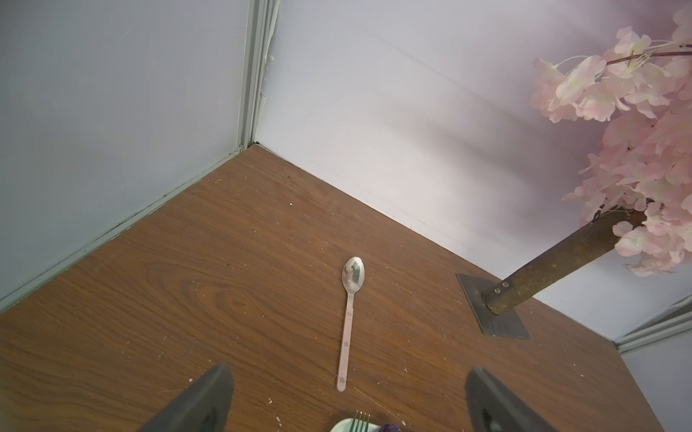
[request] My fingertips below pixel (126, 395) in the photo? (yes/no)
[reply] No.
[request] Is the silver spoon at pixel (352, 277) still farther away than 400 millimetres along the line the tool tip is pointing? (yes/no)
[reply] No.
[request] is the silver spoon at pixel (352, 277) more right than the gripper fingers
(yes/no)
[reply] Yes.
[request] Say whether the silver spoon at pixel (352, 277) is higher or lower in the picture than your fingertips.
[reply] Higher.
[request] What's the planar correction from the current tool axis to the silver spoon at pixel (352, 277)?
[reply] 11 millimetres to the right / 170 millimetres down.
